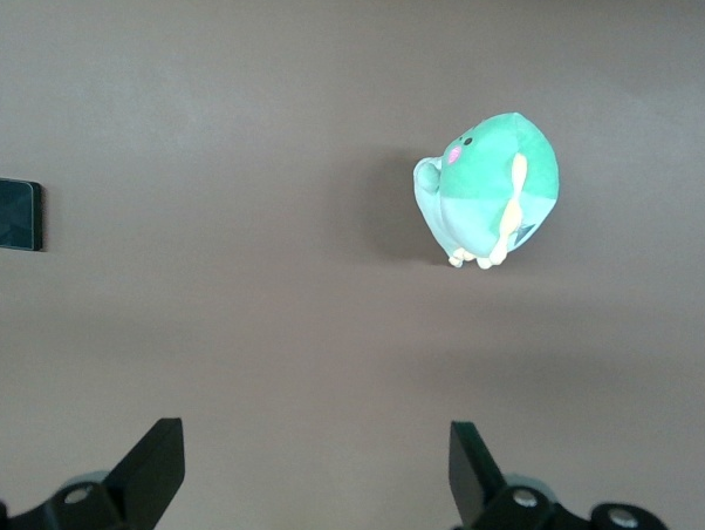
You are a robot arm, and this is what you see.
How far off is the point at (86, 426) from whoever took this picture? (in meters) about 0.607 meters
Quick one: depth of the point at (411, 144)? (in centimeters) about 54.3 centimeters
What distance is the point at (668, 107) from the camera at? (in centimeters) about 53.2 centimeters
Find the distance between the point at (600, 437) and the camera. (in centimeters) about 60.0 centimeters
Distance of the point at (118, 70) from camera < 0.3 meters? no
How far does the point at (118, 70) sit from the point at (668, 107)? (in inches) about 25.6 inches
